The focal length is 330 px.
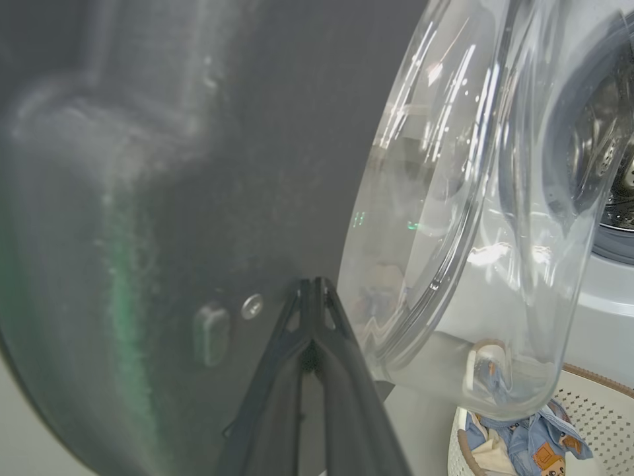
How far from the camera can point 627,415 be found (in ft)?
1.452

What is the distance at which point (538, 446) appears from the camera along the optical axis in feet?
1.390

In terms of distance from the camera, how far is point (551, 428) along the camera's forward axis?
0.441 metres

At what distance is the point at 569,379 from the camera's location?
474mm

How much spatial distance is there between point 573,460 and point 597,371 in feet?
0.458

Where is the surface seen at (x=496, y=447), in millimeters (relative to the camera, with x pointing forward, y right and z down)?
(440, 241, 282)

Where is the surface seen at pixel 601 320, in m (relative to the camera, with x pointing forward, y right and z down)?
(0.461, 0.409, 0.120)

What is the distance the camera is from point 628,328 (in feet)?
1.473

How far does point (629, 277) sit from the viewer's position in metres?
0.429

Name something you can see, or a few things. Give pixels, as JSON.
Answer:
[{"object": "washing machine door", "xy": [151, 164]}]

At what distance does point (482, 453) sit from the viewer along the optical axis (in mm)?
433

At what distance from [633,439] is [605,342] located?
13.2cm

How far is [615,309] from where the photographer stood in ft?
1.471
